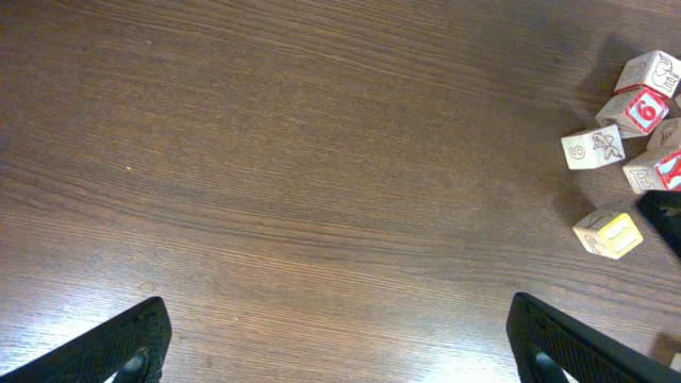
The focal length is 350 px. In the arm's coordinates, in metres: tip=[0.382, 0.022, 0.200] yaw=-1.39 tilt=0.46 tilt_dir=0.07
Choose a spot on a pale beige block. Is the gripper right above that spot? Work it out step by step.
Pale beige block: at (651, 70)
Spot straight below the gripper: (327, 229)
Offset right in the picture ≈ 0.272 m
Offset up in the picture ≈ 0.139 m
Picture right, in the arm's axes = (cos(yaw), sin(yaw)) = (cos(-1.39), sin(-1.39)) = (0.180, -0.984)
Picture up, in the arm's axes = (-sin(yaw), cos(yaw)) = (0.984, 0.180)
Move = offset right · picture right + offset up · picture up = 0.272 · (0.180, -0.984) + 0.139 · (0.984, 0.180) = (0.186, -0.243) m
Target = tip + move = (0.382, 0.022) + (0.186, -0.243) = (0.568, -0.221) m
Distance to move = √(0.186² + (-0.243)²) = 0.306 m
Lined up (within 0.02 m)? 0.306 ≥ 0.02, so no
